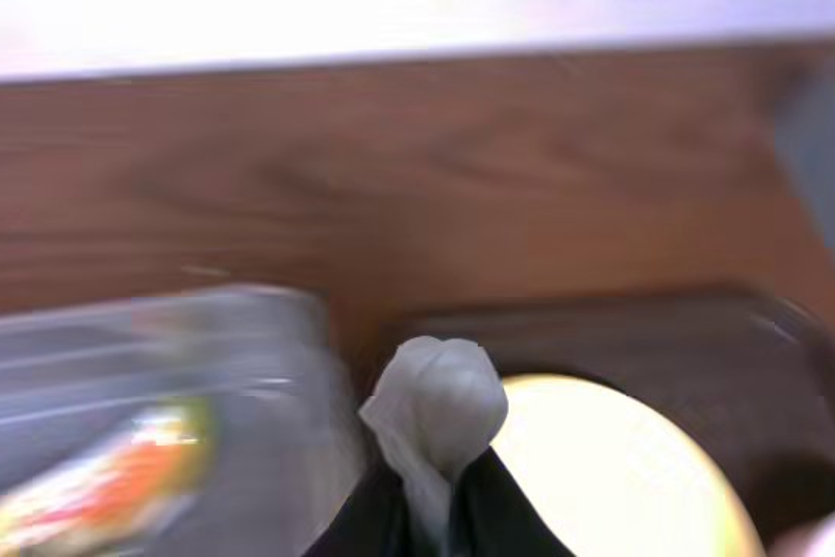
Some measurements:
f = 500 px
Q: Viewed from the camera, which direction does the orange-green snack wrapper seen at (110, 474) move if it trades places with the crumpled white paper wad seen at (436, 406): right or left?
[a] left [b] right
A: [b]
Q: If the image were flipped top-to-bottom, would the orange-green snack wrapper seen at (110, 474) lie to the left or right of the crumpled white paper wad seen at (436, 406)?
[a] right [b] left
A: [b]
